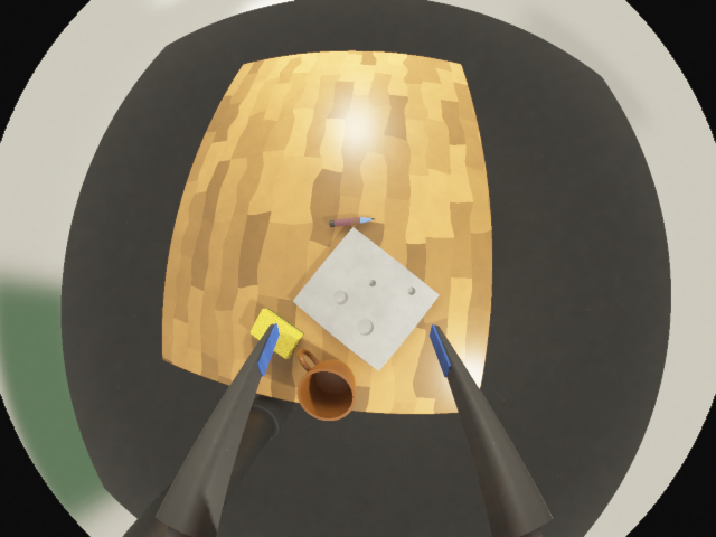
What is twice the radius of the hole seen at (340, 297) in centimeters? 2.6 centimeters.
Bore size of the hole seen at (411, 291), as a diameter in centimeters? 1.5 centimeters.
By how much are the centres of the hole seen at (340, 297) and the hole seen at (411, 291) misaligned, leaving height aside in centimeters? 13.1 centimeters.
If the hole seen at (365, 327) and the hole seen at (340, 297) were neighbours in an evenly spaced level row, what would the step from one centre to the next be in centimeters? 7.1 centimeters.
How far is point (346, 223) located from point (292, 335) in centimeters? 23.3 centimeters.
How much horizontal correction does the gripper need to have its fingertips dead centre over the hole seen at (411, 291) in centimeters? 9.6 centimeters.
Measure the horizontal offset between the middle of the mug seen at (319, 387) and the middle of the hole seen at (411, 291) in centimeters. 22.4 centimeters.
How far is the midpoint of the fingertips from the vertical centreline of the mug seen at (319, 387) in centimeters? 14.8 centimeters.
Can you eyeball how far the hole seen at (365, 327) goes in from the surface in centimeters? 0.4 centimeters.
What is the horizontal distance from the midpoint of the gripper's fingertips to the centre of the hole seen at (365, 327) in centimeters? 3.4 centimeters.
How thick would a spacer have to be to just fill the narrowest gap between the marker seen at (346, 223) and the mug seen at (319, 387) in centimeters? 23.2 centimeters.
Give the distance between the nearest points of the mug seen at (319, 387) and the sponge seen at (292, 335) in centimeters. 2.0 centimeters.
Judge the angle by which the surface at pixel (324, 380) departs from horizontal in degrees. 1°.
